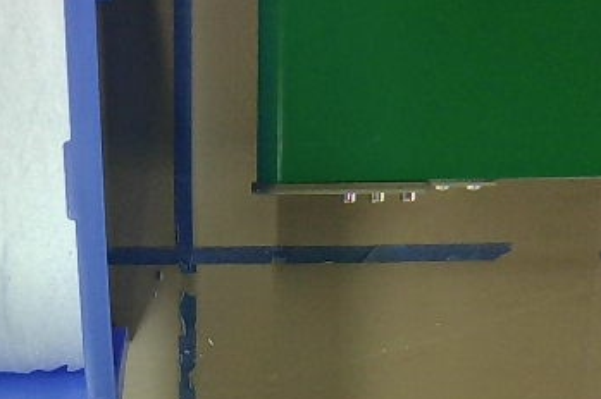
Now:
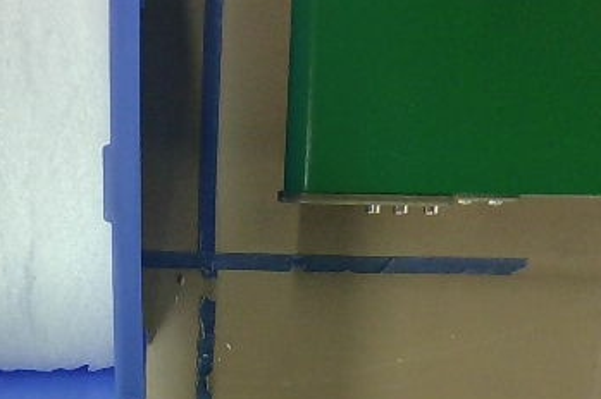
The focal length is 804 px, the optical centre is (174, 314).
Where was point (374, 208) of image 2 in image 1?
[350, 197]
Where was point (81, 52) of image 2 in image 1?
[47, 47]
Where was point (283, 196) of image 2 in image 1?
[257, 188]
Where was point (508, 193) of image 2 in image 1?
[486, 177]
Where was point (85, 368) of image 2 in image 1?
[64, 369]
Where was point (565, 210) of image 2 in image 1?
[548, 193]
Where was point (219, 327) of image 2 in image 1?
[200, 323]
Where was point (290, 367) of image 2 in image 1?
[273, 361]
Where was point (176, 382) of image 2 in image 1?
[159, 380]
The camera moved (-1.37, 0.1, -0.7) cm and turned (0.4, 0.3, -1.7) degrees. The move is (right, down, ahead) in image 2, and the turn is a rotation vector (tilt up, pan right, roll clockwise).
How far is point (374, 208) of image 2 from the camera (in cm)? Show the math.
In image 1: (350, 197)
Lens distortion: small
Corrected for the turn = (350, 197) rotated by (-0.4, -0.3, 1.7) degrees = (349, 208)
Parallax in x = 349 - 374 = -25 px
Pixels from centre = 349 - 174 = 175 px
Depth = (focal length * move right - pixels from centre * move ahead) / parallax = (804 * (-1.37) - 175 * (-0.7)) / (-25) = (-1101.48 - (-122.5)) / (-25) = -978.98 / (-25) = 39.2 cm
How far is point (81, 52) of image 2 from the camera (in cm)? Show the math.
In image 1: (47, 47)
Lens distortion: small
Corrected for the turn = (47, 47) rotated by (-0.4, -0.3, 1.7) degrees = (51, 49)
Parallax in x = 51 - 81 = -30 px
Pixels from centre = 51 - 174 = -123 px
Depth = (focal length * move right - pixels from centre * move ahead) / parallax = (804 * (-1.37) - (-123) * (-0.7)) / (-30) = (-1101.48 - 86.1) / (-30) = -1187.58 / (-30) = 39.6 cm
